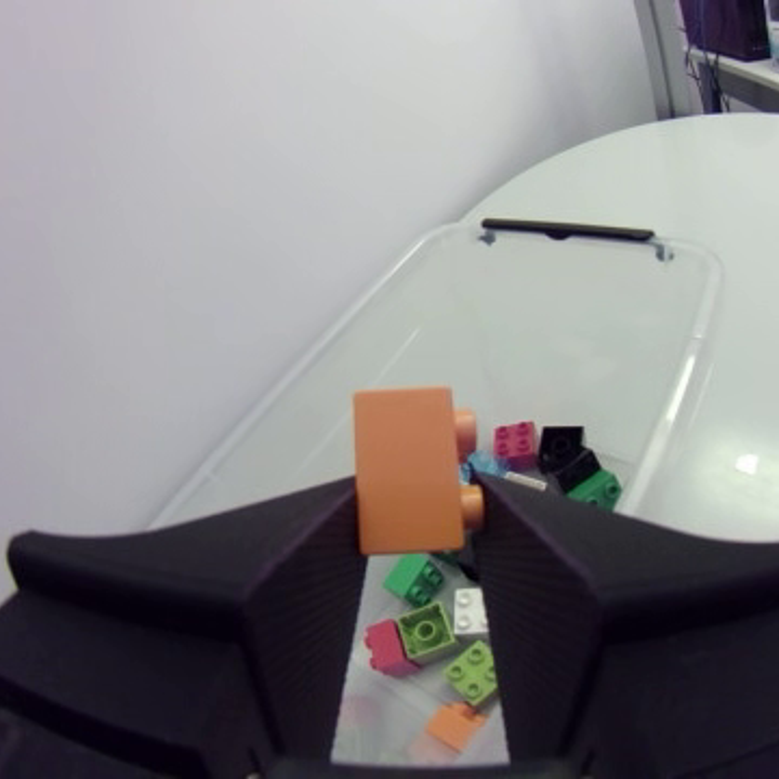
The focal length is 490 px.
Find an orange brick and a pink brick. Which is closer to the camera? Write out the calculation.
Orange brick: at (405, 418), depth ≈ 9.0 cm
Pink brick: at (390, 661), depth ≈ 25.5 cm
Depths: 9.0 < 25.5
Closer to the camera: orange brick
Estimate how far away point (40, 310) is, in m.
0.339
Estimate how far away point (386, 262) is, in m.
0.636
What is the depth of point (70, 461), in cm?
38.0
